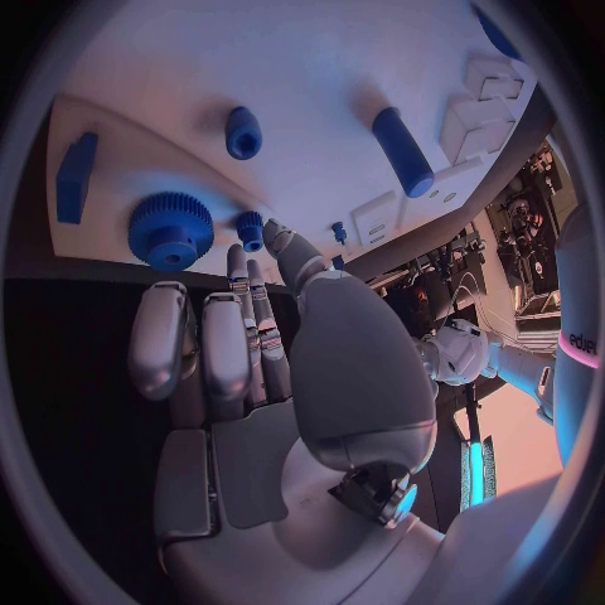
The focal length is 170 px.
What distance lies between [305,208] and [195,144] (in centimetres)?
10.1

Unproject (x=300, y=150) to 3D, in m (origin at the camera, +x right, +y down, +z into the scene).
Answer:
(0.002, -0.069, 0.084)

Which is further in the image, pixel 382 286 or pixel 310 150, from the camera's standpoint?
pixel 382 286

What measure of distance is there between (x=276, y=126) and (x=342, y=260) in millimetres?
242

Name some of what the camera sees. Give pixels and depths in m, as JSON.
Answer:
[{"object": "small blue peg", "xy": [251, 230], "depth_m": 0.125}]

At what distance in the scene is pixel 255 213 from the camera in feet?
0.42

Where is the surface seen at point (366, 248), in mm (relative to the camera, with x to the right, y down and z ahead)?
(122, -76, 284)

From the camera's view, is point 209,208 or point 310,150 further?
point 209,208

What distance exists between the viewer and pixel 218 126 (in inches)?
2.27

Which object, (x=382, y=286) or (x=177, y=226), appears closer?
(x=177, y=226)

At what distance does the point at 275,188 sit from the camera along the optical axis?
110 millimetres

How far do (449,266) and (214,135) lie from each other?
3.158 ft

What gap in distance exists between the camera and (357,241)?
25.7 cm

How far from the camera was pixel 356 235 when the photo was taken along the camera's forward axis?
9.14 inches

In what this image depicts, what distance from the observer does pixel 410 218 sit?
8.58 inches

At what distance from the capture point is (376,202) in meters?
0.16

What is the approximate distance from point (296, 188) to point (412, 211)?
18.5 cm

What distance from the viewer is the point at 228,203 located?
0.359 feet
